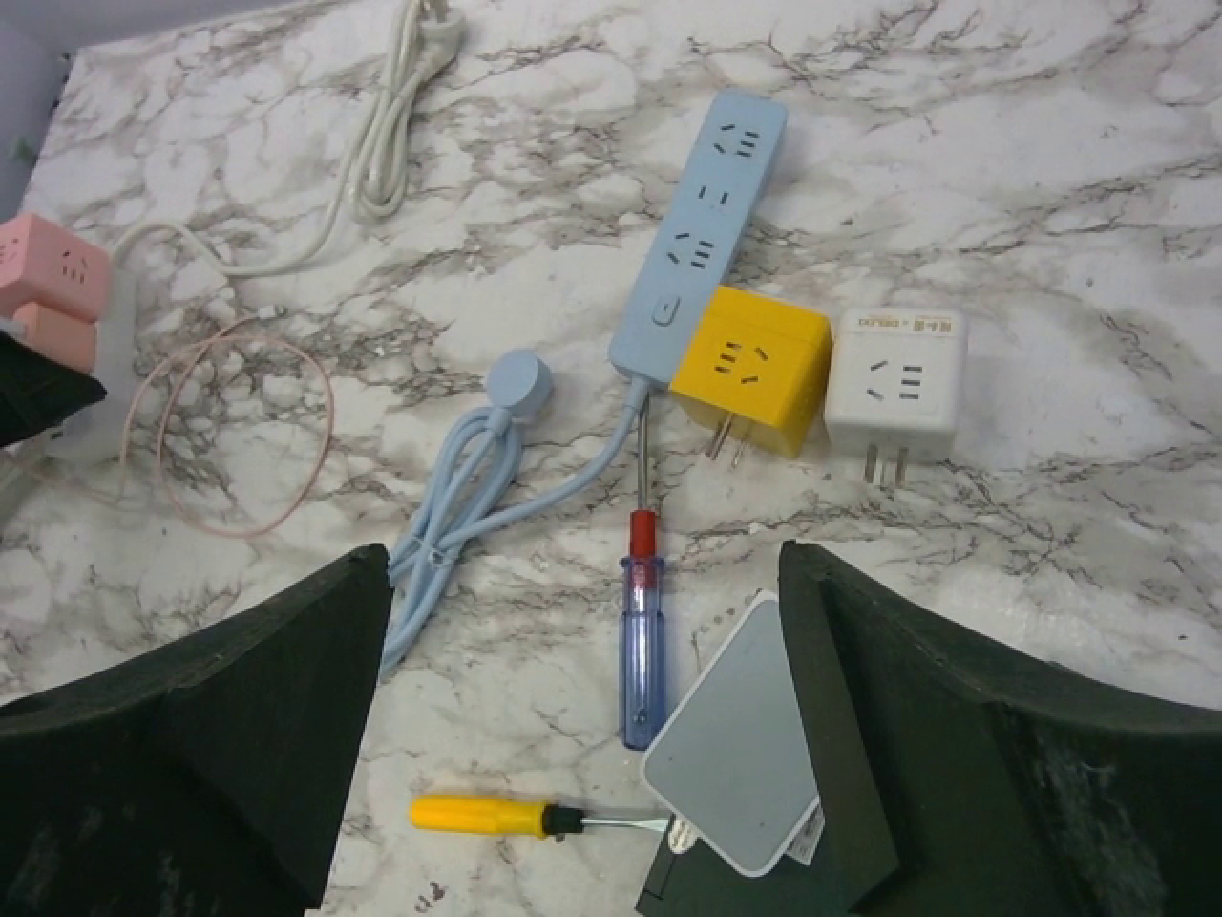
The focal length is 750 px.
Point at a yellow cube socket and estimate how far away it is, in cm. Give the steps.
Position in the image: (757, 362)
Edges: (727, 434), (786, 303)
Size in pixels = √((786 - 727)² + (434 - 303)²) = 144 px
Real size ≈ 7.0 cm
Depth = focal length × real size / size in pixels = 750 × 7.0 / 144 = 36.5 cm
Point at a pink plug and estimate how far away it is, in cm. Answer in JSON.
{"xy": [52, 268], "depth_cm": 53.4}
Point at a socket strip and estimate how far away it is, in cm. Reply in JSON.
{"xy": [728, 170], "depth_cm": 41.8}
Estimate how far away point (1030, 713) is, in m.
0.065
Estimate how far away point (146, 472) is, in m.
0.555
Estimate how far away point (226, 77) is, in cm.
64.3
